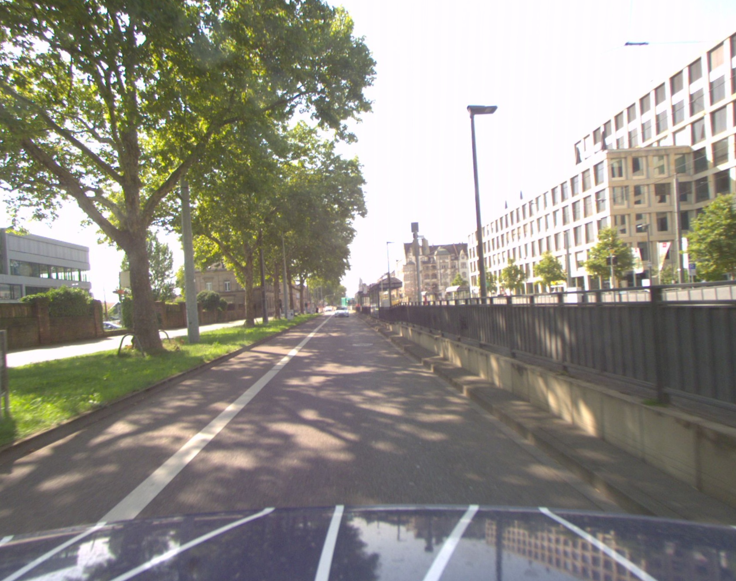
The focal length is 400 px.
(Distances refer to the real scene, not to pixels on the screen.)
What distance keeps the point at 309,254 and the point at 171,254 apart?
2485 centimetres

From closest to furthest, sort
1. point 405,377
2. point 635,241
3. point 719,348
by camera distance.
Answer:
point 719,348 < point 405,377 < point 635,241

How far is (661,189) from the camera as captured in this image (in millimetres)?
55290

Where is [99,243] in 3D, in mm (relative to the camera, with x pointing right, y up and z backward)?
(-18144, 3141, -25543)

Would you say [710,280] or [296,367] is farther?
[710,280]

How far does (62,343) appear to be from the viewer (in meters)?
20.6

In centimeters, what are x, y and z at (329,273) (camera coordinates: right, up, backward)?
(-635, 255, -6115)

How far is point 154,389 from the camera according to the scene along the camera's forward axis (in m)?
7.44

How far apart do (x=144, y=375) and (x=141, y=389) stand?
1820 mm

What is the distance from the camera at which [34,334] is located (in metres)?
18.8

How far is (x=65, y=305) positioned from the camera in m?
21.2

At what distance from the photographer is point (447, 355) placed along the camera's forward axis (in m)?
9.27

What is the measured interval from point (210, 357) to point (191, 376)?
107 inches

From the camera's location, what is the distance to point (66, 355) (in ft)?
49.8

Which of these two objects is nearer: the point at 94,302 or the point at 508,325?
the point at 508,325

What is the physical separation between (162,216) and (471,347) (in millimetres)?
22396

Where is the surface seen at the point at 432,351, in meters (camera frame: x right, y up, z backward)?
(1.68, -1.70, -10.92)

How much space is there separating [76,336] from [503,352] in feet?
81.4

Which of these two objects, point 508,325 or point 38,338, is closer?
point 508,325

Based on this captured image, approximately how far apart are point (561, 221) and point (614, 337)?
69.1 m

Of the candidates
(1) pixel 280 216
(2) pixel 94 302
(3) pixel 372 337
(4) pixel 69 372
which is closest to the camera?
(4) pixel 69 372

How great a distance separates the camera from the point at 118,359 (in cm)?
1199

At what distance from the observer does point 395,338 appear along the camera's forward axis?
55.0ft
